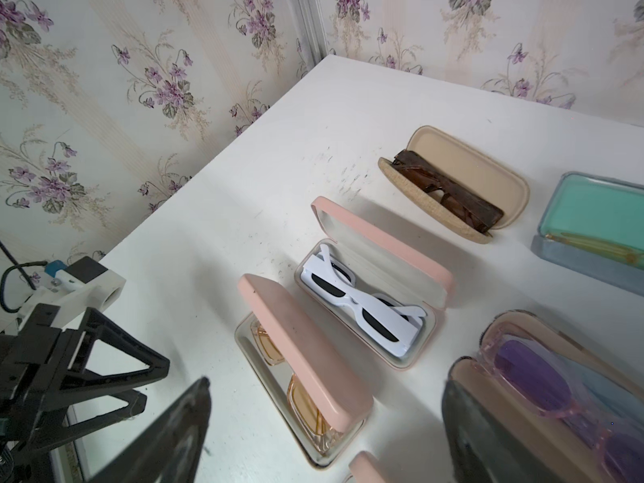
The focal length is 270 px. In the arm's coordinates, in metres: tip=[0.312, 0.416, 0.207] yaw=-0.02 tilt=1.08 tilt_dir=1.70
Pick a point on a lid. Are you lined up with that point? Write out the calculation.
Lid: at (340, 395)
Spot straight below the gripper: (373, 421)
Error right in the image ≈ -0.018 m
Error up in the image ≈ 0.014 m
Image right, in the arm's axes = (cos(yaw), sin(yaw)) = (cos(-0.02), sin(-0.02)) = (1.000, -0.020)
Image up, in the arm's axes = (-sin(yaw), cos(yaw)) = (0.020, 1.000)
Move = error right × image right + error up × image up = -0.018 × (1.000, -0.020) + 0.014 × (0.020, 1.000) = (-0.018, 0.014) m
New position = tip + move = (0.312, 0.416) + (-0.018, 0.014) = (0.294, 0.430) m
Distance to move = √((-0.018)² + 0.014²) = 0.023 m
Lined up (within 0.02 m)? 0.023 ≥ 0.02, so no
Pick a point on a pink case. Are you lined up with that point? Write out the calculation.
Pink case: at (404, 274)
Spot straight below the gripper: (373, 421)
Error right in the image ≈ 0.047 m
Error up in the image ≈ 0.113 m
Image right, in the arm's axes = (cos(yaw), sin(yaw)) = (cos(-0.02), sin(-0.02)) = (1.000, -0.020)
Image up, in the arm's axes = (-sin(yaw), cos(yaw)) = (0.020, 1.000)
Move = error right × image right + error up × image up = 0.047 × (1.000, -0.020) + 0.113 × (0.020, 1.000) = (0.049, 0.112) m
New position = tip + move = (0.312, 0.416) + (0.049, 0.112) = (0.361, 0.528) m
Distance to move = √(0.049² + 0.112²) = 0.122 m
Lined up (within 0.02 m)? 0.122 ≥ 0.02, so no
